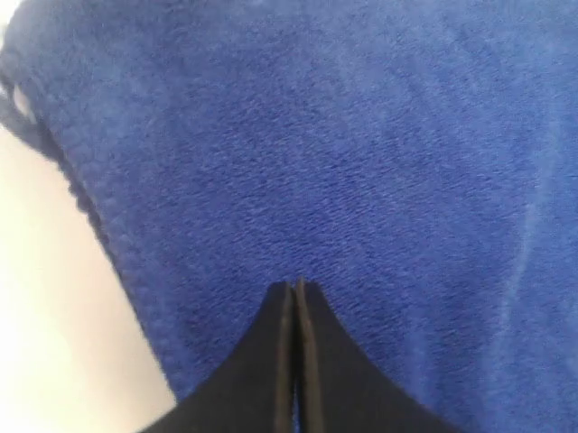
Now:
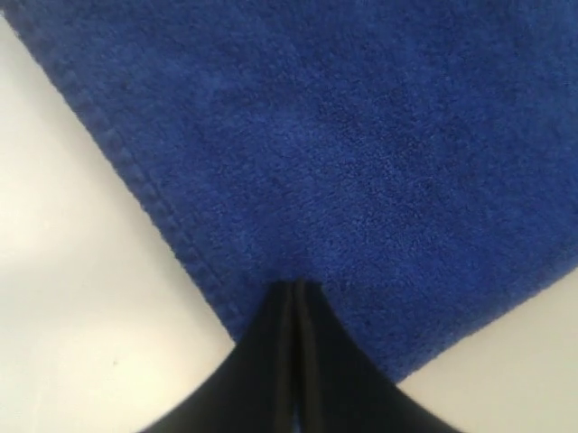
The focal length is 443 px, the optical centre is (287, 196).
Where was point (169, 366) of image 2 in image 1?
out of view
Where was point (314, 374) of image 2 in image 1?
on the gripper
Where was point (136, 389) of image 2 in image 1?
out of view
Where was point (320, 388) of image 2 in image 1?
on the gripper
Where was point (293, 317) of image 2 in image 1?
on the gripper
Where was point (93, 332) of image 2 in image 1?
out of view
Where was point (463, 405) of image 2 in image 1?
out of view
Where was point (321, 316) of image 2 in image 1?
on the gripper
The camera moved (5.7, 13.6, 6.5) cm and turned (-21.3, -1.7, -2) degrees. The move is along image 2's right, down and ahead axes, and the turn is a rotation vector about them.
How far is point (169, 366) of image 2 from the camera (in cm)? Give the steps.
Same point in image 1: out of view, so can't triangulate
Depth by eye ≈ 12.4 cm
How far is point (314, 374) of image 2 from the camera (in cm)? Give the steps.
Same point in image 1: it moves with the camera, so can't triangulate
Depth by eye ≈ 7.4 cm
